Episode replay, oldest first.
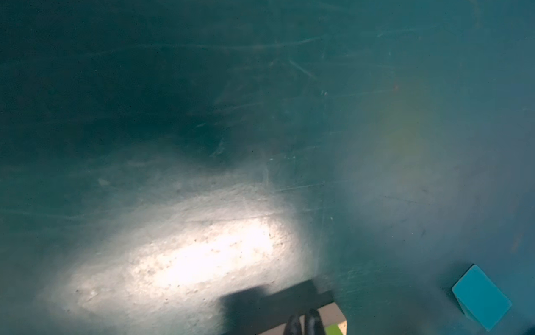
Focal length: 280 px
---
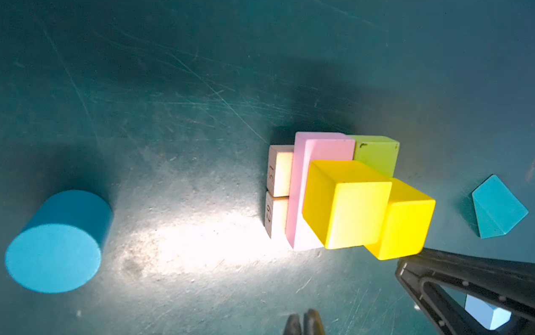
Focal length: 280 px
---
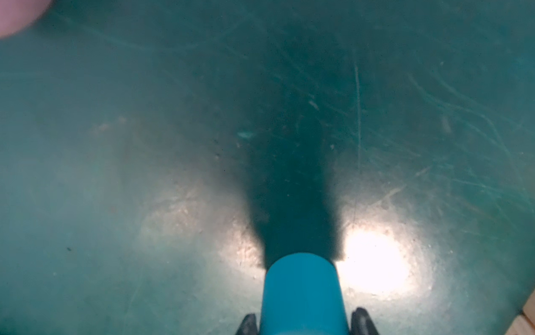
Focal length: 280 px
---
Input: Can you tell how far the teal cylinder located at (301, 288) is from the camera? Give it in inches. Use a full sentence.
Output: From where the picture was taken, the teal cylinder located at (301, 288) is about 3.7 inches away.
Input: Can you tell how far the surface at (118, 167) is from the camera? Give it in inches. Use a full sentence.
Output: The photo places the surface at (118, 167) at a depth of 4.1 inches.
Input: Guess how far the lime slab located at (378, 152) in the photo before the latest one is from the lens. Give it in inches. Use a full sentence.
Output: The lime slab located at (378, 152) in the photo before the latest one has a depth from the camera of 6.0 inches.
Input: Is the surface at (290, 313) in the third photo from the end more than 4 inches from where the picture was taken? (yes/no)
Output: yes
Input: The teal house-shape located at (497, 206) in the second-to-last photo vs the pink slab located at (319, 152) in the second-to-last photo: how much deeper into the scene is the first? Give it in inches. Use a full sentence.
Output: Along the optical axis, the teal house-shape located at (497, 206) in the second-to-last photo is offset behind the pink slab located at (319, 152) in the second-to-last photo by 3.3 inches.
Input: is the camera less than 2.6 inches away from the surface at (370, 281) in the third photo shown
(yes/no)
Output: no
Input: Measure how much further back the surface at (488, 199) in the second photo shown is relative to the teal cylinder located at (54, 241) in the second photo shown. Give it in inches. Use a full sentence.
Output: The distance from the camera to the surface at (488, 199) in the second photo shown exceeds that to the teal cylinder located at (54, 241) in the second photo shown by 4.2 inches.
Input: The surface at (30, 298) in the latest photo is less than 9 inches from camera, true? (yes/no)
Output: yes
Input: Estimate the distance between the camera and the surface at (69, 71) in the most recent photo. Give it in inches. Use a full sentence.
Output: The distance from the camera to the surface at (69, 71) in the most recent photo comes out to 3.7 inches.
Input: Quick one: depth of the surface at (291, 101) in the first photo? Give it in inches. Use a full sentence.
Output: In camera coordinates, the surface at (291, 101) in the first photo has a depth of 4.7 inches.
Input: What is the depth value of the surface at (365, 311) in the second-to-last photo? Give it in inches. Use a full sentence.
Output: The camera sees the surface at (365, 311) in the second-to-last photo at a depth of 9.4 inches.
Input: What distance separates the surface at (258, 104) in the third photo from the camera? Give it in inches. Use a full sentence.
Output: Relative to the camera, the surface at (258, 104) in the third photo sits at a depth of 3.5 inches.
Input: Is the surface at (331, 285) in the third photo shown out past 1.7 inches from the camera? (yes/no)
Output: yes
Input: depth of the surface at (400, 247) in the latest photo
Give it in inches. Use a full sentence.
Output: The range from the camera to the surface at (400, 247) in the latest photo is 4.1 inches.
